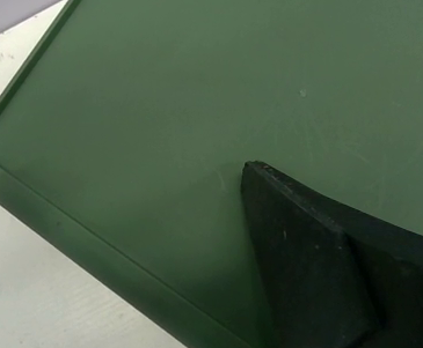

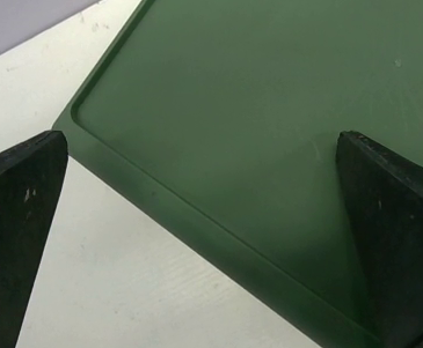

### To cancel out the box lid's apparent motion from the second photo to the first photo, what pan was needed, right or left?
left

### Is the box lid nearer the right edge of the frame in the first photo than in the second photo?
no

